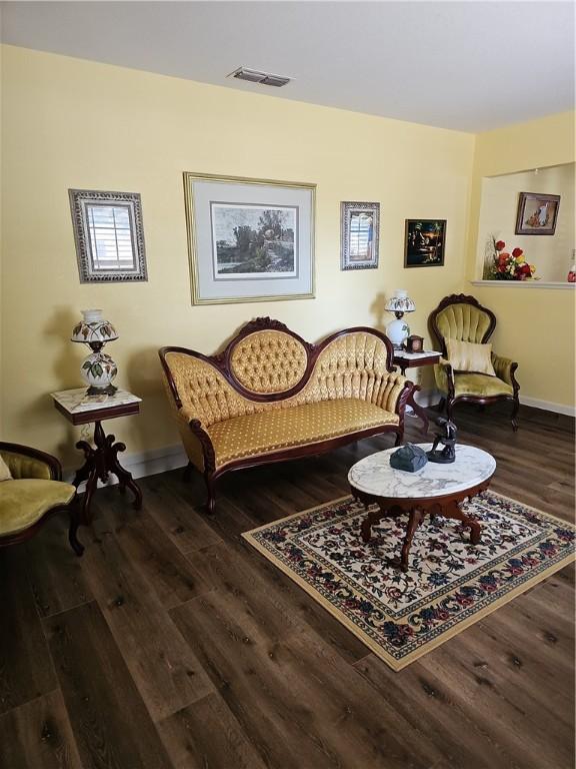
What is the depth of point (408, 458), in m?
2.797
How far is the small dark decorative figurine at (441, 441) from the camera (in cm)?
286.7
